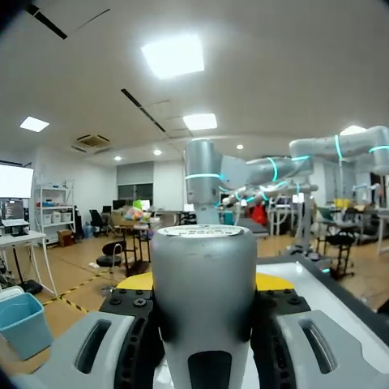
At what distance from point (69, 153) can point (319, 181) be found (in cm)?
777.4

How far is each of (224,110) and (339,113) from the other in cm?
228.0

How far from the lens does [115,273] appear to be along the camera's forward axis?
2144 millimetres

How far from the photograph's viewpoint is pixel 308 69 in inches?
53.77

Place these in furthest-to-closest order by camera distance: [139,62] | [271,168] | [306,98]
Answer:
1. [306,98]
2. [139,62]
3. [271,168]

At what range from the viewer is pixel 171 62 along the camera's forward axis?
57.93 inches

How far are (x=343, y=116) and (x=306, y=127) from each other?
0.96m

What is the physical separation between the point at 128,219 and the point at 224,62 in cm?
235.5

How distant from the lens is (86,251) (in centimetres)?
303.9

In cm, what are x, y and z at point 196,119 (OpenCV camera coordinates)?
(2.0, -145.7, 311.5)

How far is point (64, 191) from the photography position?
3907 millimetres

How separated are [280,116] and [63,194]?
572.3 centimetres

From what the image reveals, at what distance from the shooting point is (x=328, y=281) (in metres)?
0.39

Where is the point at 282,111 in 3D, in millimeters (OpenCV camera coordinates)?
(1576, -1552, 2586)

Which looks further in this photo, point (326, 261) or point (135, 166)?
point (135, 166)

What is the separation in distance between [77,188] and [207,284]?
17.997 ft

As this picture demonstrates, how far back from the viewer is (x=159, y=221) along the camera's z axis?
263.0 cm

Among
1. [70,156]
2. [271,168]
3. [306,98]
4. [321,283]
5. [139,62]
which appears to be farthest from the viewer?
[70,156]

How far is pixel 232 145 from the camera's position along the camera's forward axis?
14.423 feet

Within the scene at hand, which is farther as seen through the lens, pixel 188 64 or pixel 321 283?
pixel 188 64

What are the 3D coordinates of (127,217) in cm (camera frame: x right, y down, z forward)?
(-91.9, 29.7, 221.6)

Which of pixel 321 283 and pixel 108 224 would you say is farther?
pixel 108 224

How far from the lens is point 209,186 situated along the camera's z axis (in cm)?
46.3
